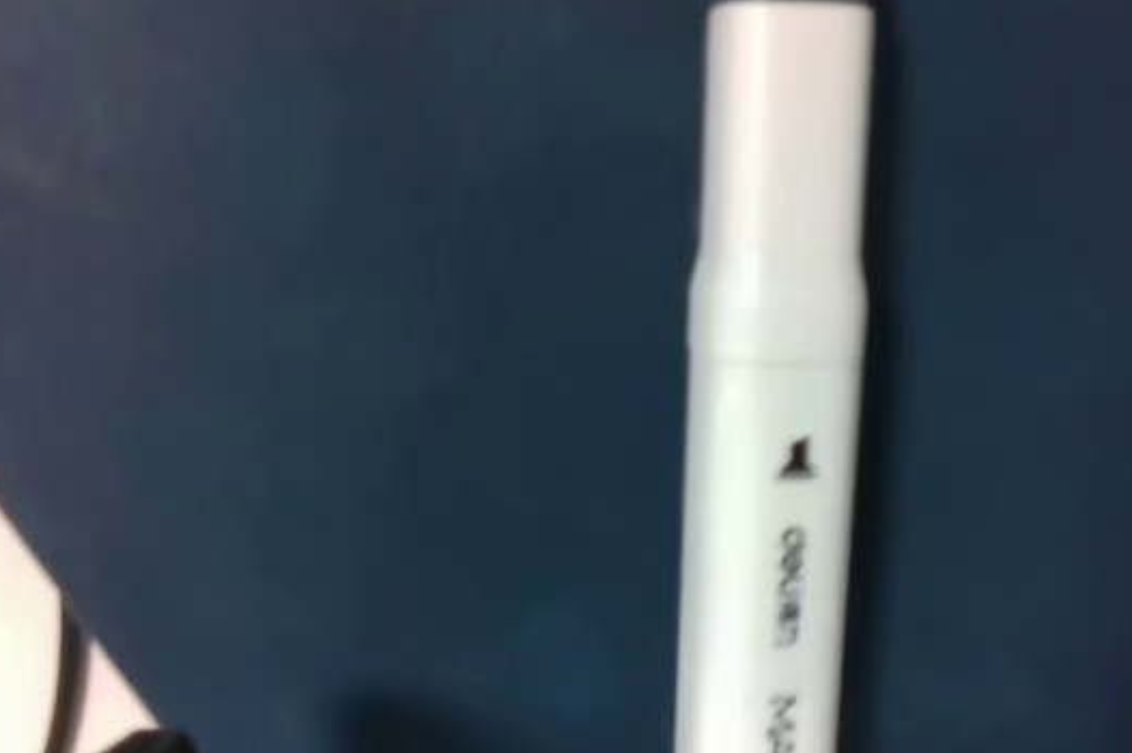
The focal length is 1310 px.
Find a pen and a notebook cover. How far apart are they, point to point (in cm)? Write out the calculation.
Pen: at (777, 504), depth ≈ 12.2 cm
Notebook cover: at (360, 394), depth ≈ 13.8 cm
Difference across the image ≈ 4.4 cm
Depth difference = 13.8 - 12.2 = 1.6 cm
Distance = √(difference across the image² + depth difference²) = √(4.4² + 1.6²) = 4.7 cm
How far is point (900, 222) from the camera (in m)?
0.131
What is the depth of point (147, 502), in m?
0.142
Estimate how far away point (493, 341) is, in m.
0.136
